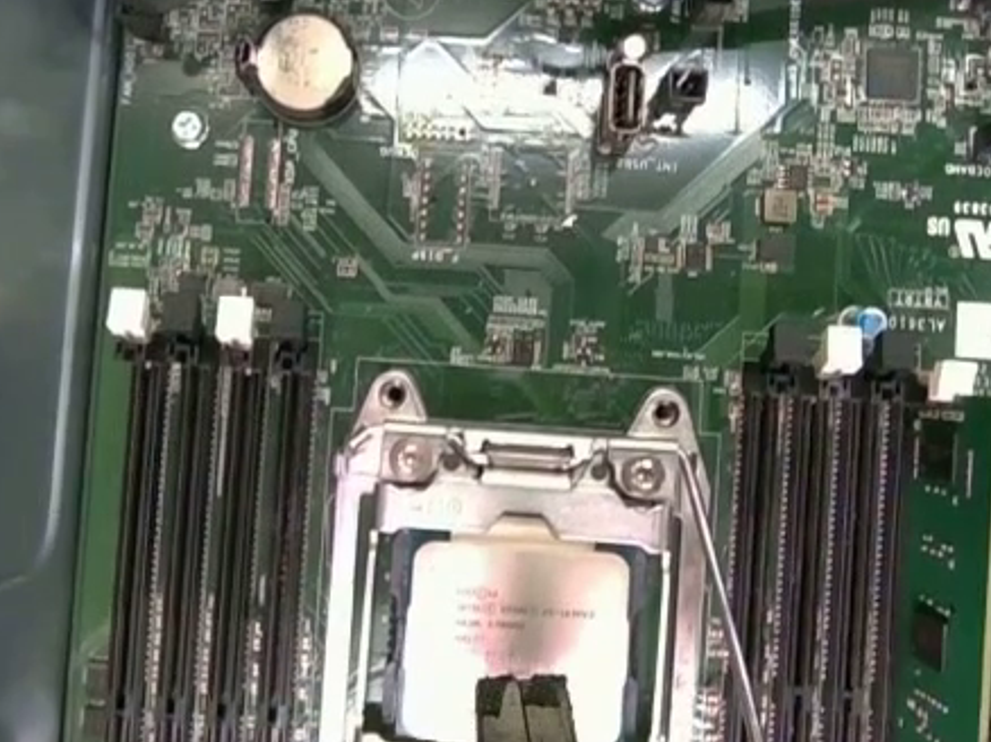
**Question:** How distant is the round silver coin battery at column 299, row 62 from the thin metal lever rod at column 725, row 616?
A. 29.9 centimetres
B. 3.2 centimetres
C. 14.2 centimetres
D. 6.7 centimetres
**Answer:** C. 14.2 centimetres

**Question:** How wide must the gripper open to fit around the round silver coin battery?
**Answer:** 2.2 centimetres

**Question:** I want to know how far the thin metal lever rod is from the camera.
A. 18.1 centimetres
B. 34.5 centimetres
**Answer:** A. 18.1 centimetres

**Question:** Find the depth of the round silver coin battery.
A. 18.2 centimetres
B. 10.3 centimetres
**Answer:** A. 18.2 centimetres

